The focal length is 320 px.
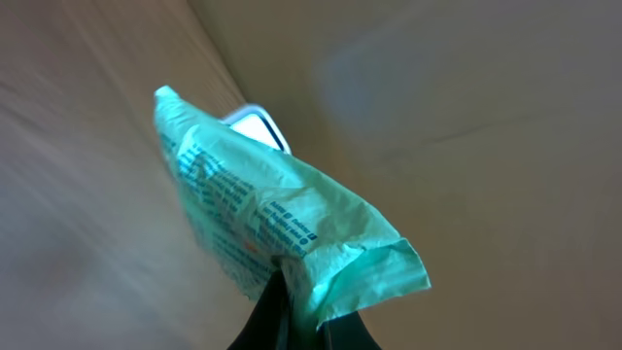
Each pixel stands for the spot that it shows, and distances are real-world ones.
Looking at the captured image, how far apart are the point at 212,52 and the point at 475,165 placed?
0.385 meters

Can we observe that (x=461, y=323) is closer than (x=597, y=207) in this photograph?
No

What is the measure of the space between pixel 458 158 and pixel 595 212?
0.127m

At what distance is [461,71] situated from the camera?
30.3 cm

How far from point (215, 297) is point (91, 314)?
5.14 inches

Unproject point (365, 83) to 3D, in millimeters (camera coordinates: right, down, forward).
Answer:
(68, -106, 371)

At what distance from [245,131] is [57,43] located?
0.220m

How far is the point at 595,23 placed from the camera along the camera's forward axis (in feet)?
0.762

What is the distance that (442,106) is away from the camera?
13.00 inches

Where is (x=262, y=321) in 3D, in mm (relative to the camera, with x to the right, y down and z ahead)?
(-9, 30, 64)

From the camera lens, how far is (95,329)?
1.023 feet

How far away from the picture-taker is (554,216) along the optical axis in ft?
1.031

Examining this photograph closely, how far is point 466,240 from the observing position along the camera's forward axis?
1.282 feet

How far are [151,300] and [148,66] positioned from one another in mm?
283

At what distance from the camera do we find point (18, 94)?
1.014 ft

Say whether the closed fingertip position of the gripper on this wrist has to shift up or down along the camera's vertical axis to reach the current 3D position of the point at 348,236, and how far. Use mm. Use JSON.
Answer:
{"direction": "up", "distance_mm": 19}

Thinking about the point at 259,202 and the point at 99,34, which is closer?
the point at 259,202

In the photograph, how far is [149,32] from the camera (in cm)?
40.6

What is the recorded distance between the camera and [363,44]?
13.79 inches

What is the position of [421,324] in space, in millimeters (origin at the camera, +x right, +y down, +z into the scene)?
(188, 250, 520)

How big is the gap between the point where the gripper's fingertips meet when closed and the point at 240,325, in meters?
0.365

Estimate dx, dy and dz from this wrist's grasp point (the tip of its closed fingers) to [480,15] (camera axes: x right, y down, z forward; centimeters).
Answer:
(15.0, -17.3, 17.7)

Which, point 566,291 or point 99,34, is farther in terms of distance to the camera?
point 99,34

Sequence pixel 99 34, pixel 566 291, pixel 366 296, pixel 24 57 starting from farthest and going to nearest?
pixel 99 34
pixel 566 291
pixel 24 57
pixel 366 296

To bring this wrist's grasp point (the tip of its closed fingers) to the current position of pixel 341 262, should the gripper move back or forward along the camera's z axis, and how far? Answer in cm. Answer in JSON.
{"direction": "back", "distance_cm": 1.9}

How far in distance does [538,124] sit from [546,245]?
0.137 m

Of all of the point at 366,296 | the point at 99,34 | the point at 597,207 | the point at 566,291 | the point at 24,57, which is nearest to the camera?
the point at 366,296
